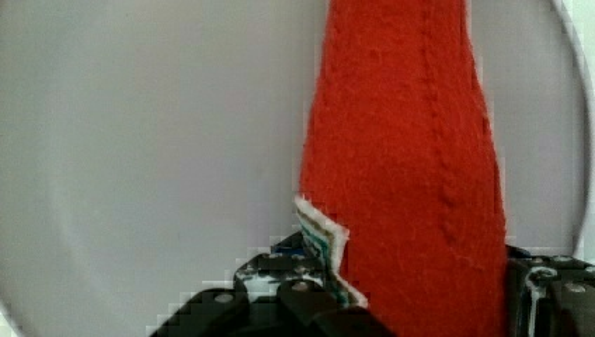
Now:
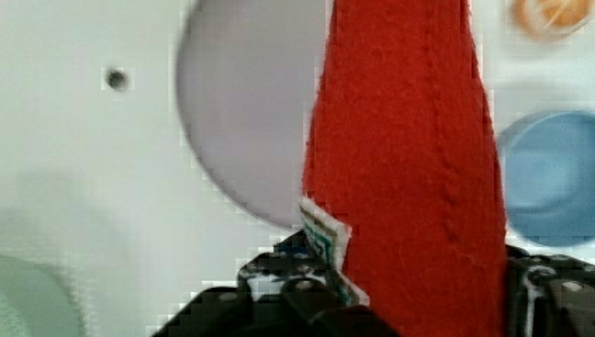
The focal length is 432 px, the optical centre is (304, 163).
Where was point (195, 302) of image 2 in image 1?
on the gripper
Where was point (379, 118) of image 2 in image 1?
moved
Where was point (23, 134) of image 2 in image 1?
out of view
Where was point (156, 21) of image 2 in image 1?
out of view
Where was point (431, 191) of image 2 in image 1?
moved
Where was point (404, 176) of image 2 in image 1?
moved
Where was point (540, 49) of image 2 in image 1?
out of view
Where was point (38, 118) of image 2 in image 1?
out of view
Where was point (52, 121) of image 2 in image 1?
out of view
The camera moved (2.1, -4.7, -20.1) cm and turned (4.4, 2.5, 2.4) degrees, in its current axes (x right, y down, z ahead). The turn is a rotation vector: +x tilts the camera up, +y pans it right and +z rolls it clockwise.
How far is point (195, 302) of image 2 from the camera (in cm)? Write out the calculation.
In image 1: it moves with the camera, so can't triangulate
Depth by eye ≈ 10.0 cm
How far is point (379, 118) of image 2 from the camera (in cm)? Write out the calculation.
In image 1: it moved, so can't triangulate
Depth by eye ≈ 13.4 cm
